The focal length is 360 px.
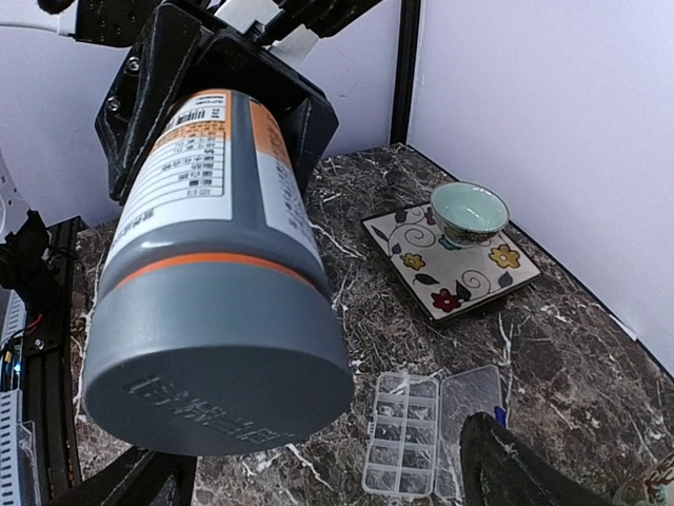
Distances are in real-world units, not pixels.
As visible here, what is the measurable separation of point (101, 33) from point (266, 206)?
0.22 meters

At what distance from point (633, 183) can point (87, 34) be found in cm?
61.9

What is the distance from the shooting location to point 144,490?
0.06 metres

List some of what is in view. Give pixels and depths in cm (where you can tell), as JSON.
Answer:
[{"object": "pale green bowl", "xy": [469, 211], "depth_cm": 51.9}, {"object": "clear pill organizer", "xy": [405, 432]}, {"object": "grey cap", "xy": [215, 353], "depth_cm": 4.6}, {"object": "flowered square plate", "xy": [421, 264], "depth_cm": 48.7}]

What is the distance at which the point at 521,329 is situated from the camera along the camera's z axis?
413mm

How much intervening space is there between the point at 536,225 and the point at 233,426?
24.78 inches

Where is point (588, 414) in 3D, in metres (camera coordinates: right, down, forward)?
(0.307, 0.188, 0.318)

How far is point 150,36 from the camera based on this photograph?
10.4 cm

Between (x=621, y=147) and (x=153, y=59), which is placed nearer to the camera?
(x=153, y=59)

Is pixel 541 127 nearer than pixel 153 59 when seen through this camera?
No

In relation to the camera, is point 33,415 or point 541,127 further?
point 541,127

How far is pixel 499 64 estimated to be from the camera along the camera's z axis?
51.2cm

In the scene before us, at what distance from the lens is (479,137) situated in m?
0.62

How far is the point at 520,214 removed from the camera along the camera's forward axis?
0.58m

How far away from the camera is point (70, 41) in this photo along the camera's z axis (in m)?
0.40

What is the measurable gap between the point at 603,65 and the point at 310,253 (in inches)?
21.30

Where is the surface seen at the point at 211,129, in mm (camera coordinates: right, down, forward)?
(-30, -33, 87)

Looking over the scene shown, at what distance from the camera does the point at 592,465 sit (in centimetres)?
27.3
